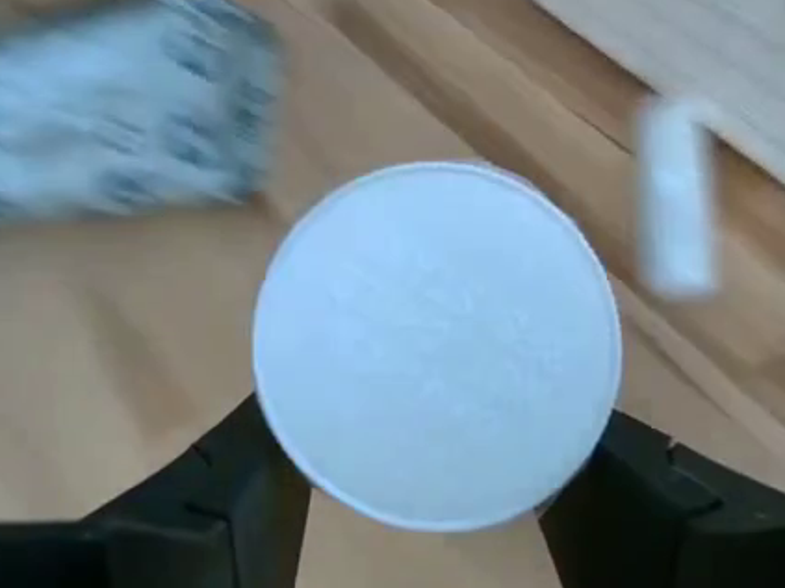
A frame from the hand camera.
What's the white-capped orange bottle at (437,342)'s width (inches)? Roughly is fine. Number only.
2
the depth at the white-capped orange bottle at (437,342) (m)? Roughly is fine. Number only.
0.07
